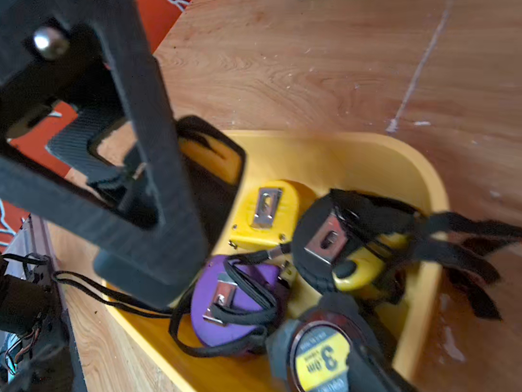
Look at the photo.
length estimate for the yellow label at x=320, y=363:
3.1 cm.
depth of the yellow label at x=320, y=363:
15.7 cm.
